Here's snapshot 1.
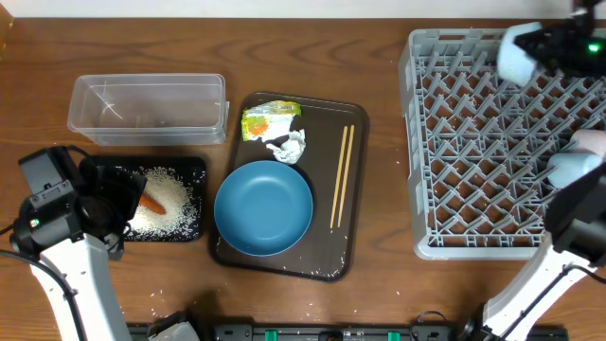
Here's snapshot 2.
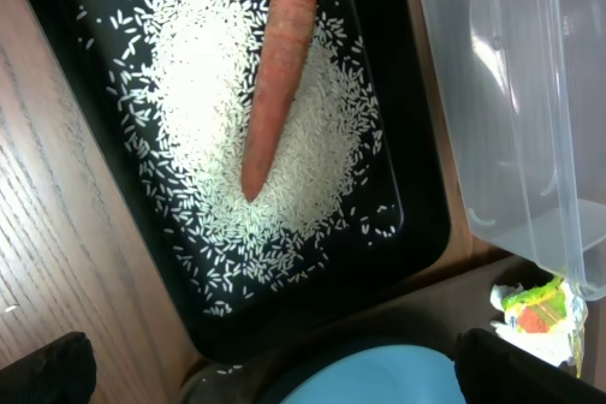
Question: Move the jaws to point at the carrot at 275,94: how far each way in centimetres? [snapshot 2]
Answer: right by 0.2 centimeters, up by 3.4 centimeters

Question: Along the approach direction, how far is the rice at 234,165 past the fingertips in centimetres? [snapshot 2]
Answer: 16.8 centimeters

